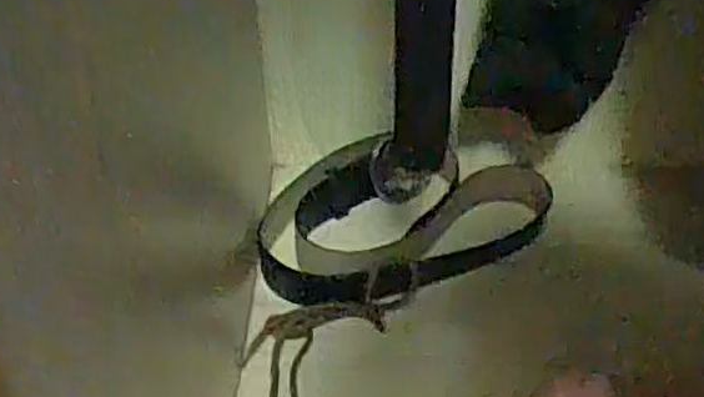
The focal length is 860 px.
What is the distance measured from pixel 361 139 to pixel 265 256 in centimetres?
16.6

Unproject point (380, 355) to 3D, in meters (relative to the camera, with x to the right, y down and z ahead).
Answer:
(0.021, 0.119, 0.648)

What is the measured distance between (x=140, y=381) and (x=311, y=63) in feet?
1.297

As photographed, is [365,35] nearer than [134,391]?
Yes

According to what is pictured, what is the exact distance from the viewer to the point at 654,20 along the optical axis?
26.97 inches

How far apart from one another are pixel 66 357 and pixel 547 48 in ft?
1.793

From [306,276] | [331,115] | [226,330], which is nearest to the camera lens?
[306,276]

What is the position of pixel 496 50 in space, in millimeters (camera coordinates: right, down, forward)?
(114, -117, 695)

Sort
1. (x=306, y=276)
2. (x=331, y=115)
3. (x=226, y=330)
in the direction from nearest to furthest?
(x=306, y=276), (x=331, y=115), (x=226, y=330)

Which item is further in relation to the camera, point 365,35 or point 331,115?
point 331,115

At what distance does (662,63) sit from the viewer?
720 millimetres

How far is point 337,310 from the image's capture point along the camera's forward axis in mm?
663

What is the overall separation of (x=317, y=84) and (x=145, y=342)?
0.333m

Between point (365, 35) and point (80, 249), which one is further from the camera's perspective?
point (80, 249)

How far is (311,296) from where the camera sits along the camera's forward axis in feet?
2.203

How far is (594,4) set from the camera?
0.661 m

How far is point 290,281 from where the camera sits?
67.3 cm

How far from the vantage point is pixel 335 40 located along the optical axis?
69.5cm

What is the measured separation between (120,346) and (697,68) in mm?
595

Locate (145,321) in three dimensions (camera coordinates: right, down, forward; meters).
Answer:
(-0.209, 0.124, 0.858)

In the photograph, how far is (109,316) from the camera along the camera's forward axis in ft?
2.772

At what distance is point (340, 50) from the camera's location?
27.78 inches

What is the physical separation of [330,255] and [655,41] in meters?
0.310
